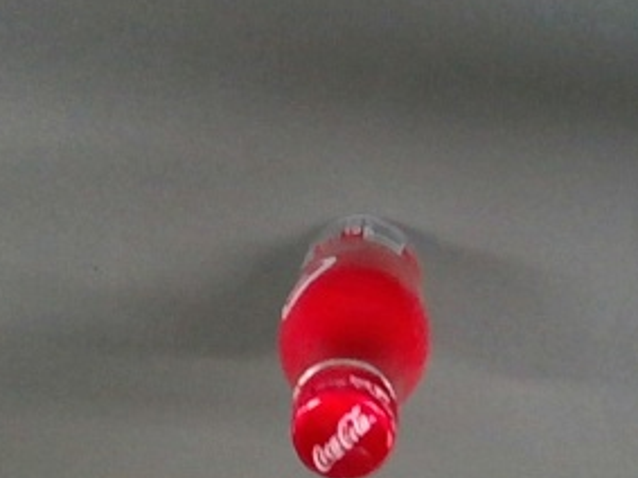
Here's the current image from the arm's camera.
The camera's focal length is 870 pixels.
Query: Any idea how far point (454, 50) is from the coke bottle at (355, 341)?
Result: 16.9 centimeters
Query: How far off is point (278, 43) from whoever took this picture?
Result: 38.0 centimeters
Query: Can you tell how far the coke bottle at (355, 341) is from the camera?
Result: 26.1 centimeters
